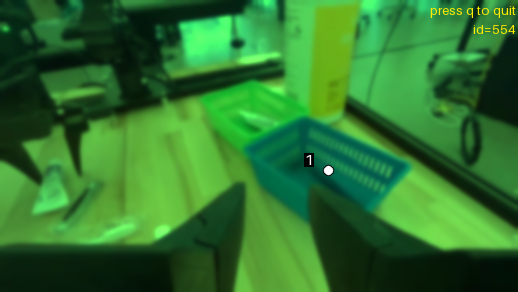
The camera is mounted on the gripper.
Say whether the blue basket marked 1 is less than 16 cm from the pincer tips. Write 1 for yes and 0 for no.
0
